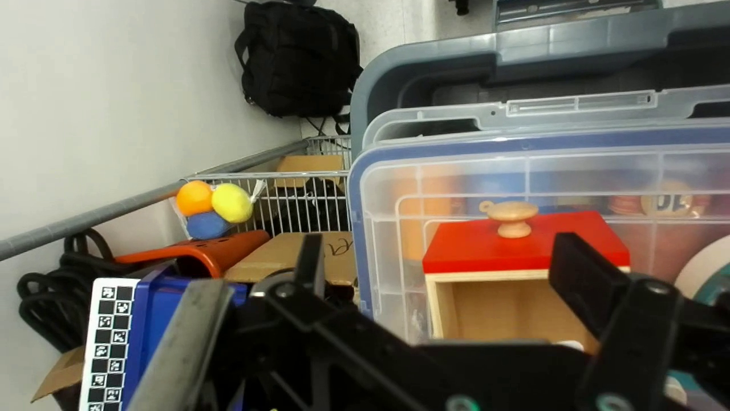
1. distance the spot at (x=601, y=268) and the spot at (x=498, y=15)
(in cm) No need to be exact.
38
2. Estimate the distance between the camera and the spot at (x=601, y=268). (in cm) No need to be exact.
13
3. Now determine: the spot at (x=281, y=155) or the spot at (x=329, y=361), which is farther from the camera?
spot at (x=281, y=155)
4. Report the point-to-point distance between the spot at (x=547, y=199) and the spot at (x=442, y=160). (in cm) No need to be exact.
9
5. Which has the lower depth value, the spot at (x=442, y=160) or the spot at (x=141, y=37)?
spot at (x=442, y=160)
